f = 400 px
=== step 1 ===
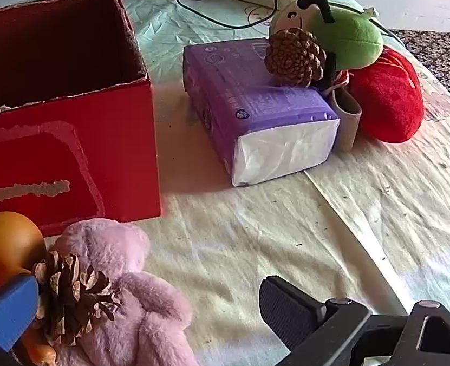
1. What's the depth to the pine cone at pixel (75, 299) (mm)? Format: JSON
{"result_mm": 193}
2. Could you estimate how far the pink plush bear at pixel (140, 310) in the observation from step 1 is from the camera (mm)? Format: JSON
{"result_mm": 234}
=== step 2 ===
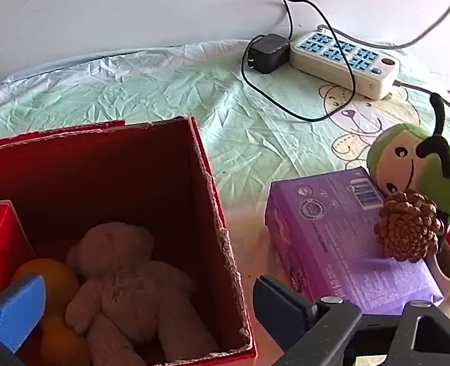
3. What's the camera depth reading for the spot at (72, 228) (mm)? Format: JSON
{"result_mm": 360}
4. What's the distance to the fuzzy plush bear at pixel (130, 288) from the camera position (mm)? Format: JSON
{"result_mm": 296}
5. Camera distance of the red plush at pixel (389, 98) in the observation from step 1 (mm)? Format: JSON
{"result_mm": 379}
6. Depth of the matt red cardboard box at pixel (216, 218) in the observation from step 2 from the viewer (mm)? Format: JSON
{"result_mm": 237}
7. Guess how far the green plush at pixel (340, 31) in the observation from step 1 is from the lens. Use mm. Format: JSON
{"result_mm": 349}
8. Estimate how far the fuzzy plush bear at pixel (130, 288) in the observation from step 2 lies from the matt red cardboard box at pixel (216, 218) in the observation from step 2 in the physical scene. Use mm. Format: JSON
{"result_mm": 107}
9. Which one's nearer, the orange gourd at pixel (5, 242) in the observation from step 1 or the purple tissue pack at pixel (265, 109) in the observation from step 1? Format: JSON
{"result": "orange gourd"}
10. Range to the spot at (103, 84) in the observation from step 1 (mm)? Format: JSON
{"result_mm": 427}
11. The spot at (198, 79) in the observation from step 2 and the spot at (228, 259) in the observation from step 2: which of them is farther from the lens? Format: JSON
{"result": "spot at (198, 79) in the observation from step 2"}
